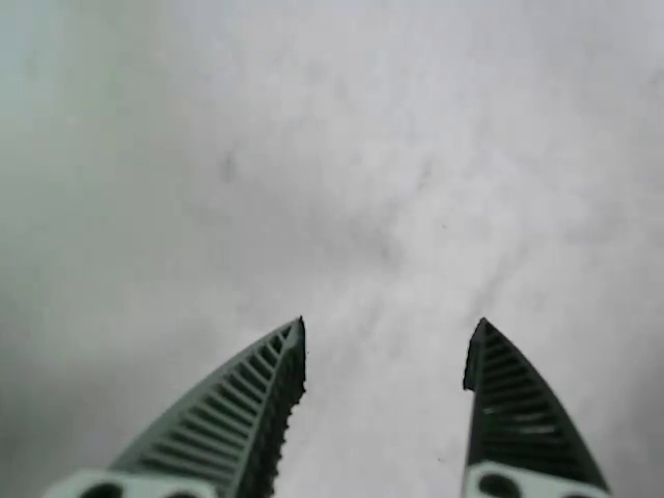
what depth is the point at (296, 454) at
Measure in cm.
Roughly 15.9 cm from the viewpoint.
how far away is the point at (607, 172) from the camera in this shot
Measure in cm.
Estimated at 15.3 cm.
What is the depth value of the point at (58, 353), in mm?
Somewhere near 163 mm.
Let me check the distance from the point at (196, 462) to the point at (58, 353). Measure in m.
Straight line: 0.107 m.
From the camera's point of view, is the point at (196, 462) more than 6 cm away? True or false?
true
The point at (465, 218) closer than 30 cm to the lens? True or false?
true
